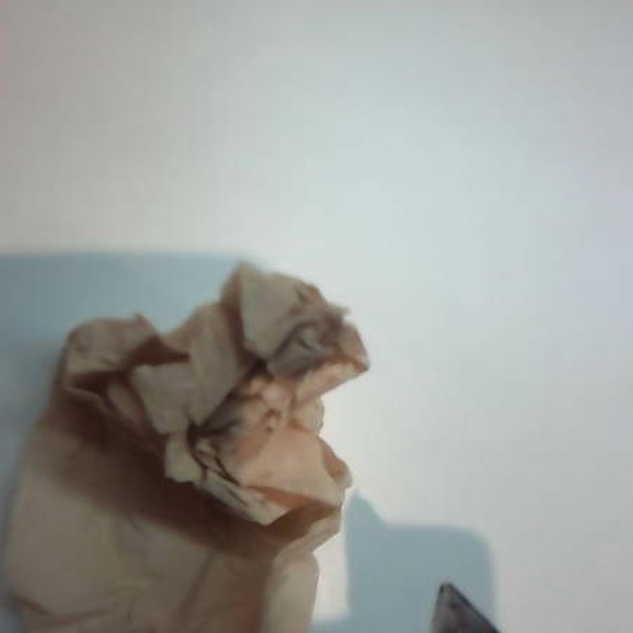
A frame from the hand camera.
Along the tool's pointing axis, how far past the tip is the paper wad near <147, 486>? 1.6 in
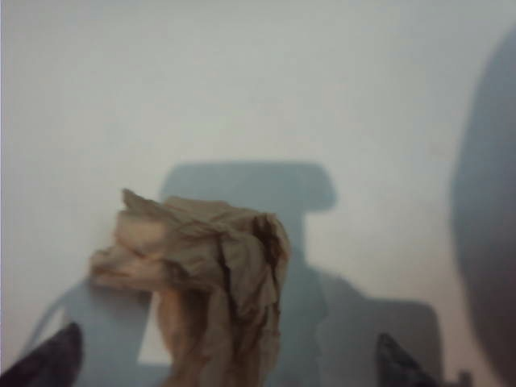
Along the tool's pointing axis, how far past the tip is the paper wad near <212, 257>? 1.5 in
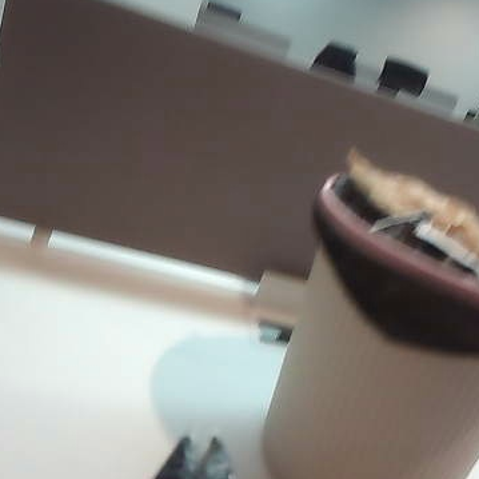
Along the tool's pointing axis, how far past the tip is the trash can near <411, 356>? 11.6 in
